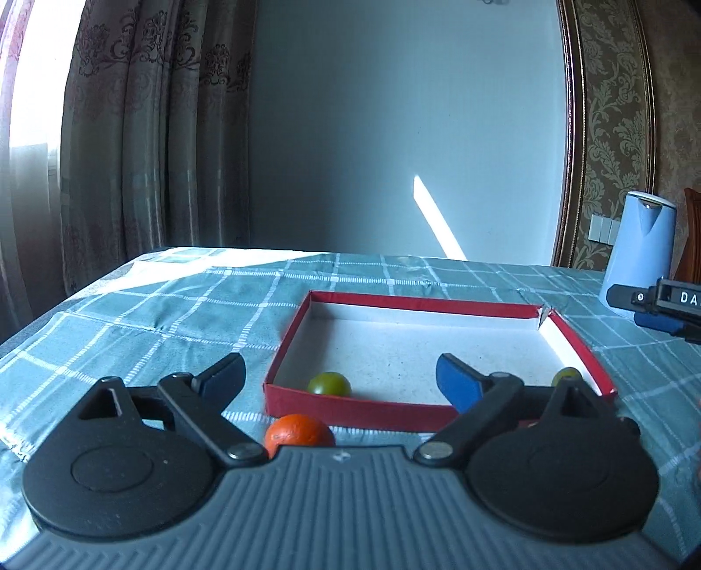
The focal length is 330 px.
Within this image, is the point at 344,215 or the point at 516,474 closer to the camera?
the point at 516,474

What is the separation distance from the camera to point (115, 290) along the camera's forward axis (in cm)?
43.9

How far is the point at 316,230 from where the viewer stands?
4.226 ft

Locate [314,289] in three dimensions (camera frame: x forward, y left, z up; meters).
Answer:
(0.492, 0.040, -0.017)

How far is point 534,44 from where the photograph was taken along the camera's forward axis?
82.3 cm

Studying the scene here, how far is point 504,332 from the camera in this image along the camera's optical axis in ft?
1.232

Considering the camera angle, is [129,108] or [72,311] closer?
[72,311]

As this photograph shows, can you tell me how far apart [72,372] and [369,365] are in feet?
1.017

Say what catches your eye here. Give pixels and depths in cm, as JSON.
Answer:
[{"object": "red box", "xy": [351, 410], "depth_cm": 22.3}, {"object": "checked tablecloth", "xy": [132, 316], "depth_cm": 36.2}]

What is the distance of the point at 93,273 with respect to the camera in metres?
0.729

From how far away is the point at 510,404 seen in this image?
0.253 ft

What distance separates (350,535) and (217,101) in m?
1.297

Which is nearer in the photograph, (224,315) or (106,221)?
(224,315)

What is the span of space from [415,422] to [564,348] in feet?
0.761

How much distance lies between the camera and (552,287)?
1.800ft

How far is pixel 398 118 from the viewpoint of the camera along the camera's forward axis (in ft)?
3.521

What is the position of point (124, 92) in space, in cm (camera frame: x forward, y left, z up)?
(63.5, 59.1, 50.4)

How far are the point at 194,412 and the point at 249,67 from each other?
4.745 feet
